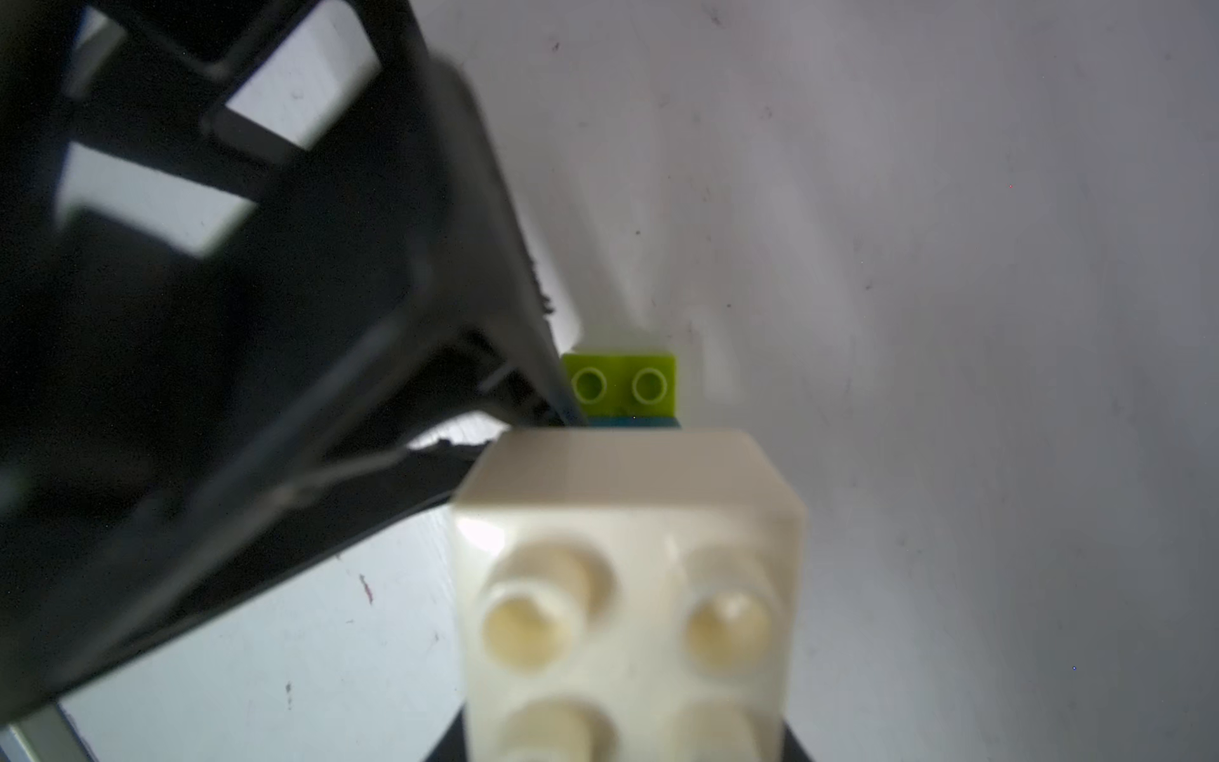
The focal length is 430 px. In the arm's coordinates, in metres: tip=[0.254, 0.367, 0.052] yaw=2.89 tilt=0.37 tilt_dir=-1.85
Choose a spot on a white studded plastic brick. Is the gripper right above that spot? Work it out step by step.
White studded plastic brick: at (666, 636)
Going straight down, the gripper lands at: (610, 531)
Offset right in the picture: about 0.006 m
Offset up in the picture: about 0.025 m (measured in the arm's xy plane; from this camera angle, the point appears below the landing spot)
Picture right, in the arm's axes = (cos(yaw), sin(yaw)) = (cos(2.89), sin(2.89)) = (-0.969, 0.249)
Picture up, in the arm's axes = (-sin(yaw), cos(yaw)) = (-0.249, -0.969)
Move = offset right * picture right + offset up * picture up = 0.006 * (-0.969, 0.249) + 0.025 * (-0.249, -0.969) = (-0.012, -0.023) m
Target = tip + move = (0.254, 0.367) + (-0.012, -0.023) = (0.242, 0.344) m
Length of the move = sqrt((-0.012)^2 + (-0.023)^2) = 0.026 m
Lined up (within 0.02 m)? 0.026 >= 0.02, so no
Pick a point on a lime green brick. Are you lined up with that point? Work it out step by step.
Lime green brick: at (619, 385)
Going straight down, the gripper lands at: (610, 531)
Offset right in the picture: about 0.003 m
Offset up in the picture: about 0.046 m
Picture right, in the arm's axes = (cos(yaw), sin(yaw)) = (cos(2.89), sin(2.89)) = (-0.969, 0.249)
Picture up, in the arm's axes = (-sin(yaw), cos(yaw)) = (-0.249, -0.969)
Move = offset right * picture right + offset up * picture up = 0.003 * (-0.969, 0.249) + 0.046 * (-0.249, -0.969) = (-0.014, -0.044) m
Target = tip + move = (0.254, 0.367) + (-0.014, -0.044) = (0.240, 0.323) m
Length of the move = sqrt((-0.014)^2 + (-0.044)^2) = 0.046 m
Lined up (within 0.02 m)? 0.046 >= 0.02, so no
